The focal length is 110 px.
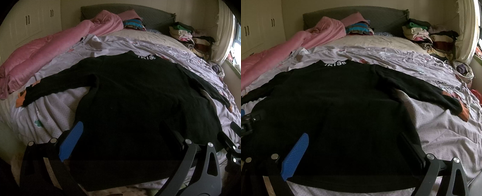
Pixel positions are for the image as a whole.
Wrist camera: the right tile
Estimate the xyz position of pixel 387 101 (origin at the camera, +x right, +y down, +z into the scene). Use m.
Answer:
(0.065, 0.008, 0.265)

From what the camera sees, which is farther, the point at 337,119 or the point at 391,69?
the point at 391,69

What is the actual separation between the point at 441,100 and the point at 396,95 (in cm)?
14.6

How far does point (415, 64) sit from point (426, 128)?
0.445 meters

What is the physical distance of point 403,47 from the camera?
94.5 cm

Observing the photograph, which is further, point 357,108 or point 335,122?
point 357,108

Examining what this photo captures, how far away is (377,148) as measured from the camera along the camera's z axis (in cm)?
17.1

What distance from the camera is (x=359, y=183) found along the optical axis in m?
0.131

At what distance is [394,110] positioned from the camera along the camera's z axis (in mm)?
240

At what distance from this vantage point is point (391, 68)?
17.08 inches

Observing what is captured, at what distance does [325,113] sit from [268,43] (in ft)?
8.880

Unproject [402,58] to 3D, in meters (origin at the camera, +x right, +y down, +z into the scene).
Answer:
(0.248, -0.238, 0.592)

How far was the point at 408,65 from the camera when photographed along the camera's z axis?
514 mm

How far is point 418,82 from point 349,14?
2.051 metres

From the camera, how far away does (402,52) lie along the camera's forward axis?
0.678 metres

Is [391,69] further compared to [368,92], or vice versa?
[391,69]

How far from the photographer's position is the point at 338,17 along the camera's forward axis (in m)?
1.671

